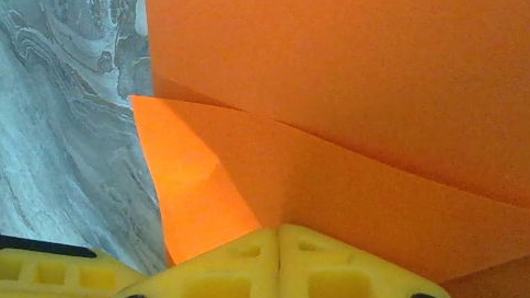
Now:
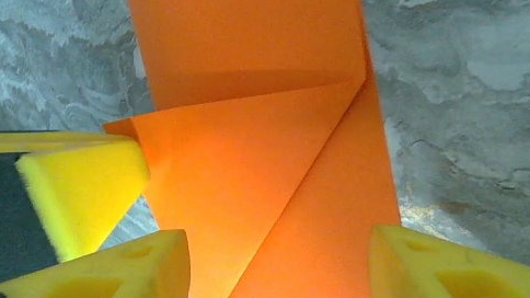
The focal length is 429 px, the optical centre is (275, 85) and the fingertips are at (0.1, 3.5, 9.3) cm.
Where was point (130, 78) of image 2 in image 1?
[125, 28]
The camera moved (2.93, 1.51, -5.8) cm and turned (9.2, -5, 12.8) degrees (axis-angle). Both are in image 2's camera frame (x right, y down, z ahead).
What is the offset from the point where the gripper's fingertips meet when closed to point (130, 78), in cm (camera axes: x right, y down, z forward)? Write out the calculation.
In image 1: (125, 28)
Lens distortion: small
Without the rotation = (125, 28) rotated by (-9.2, 5, -12.8) degrees = (165, 127)
Shift in y = 127 - 78 = 49 px
Pixels from centre = 127 - 85 = 42 px
Depth = (focal length * move down - pixels from centre * move ahead) / shift = (429 * 1.51 - 42 * (-5.8)) / 49 = (647.79 - (-243.6)) / 49 = 891.39 / 49 = 18.2 cm
Right of the camera = (x - centre x) * depth / focal length = (130 - 275) * 18.2 / 429 = -6.2 cm
Down from the camera = (y - centre y) * depth / focal length = (78 - 85) * 18.2 / 429 = -0.3 cm
Offset = (right, down, depth) - fingertips = (-6.2, -0.3, 18.2) - (0.1, 3.5, 9.3) = (-6.3, -3.8, 8.9) cm
Between the fingers? no
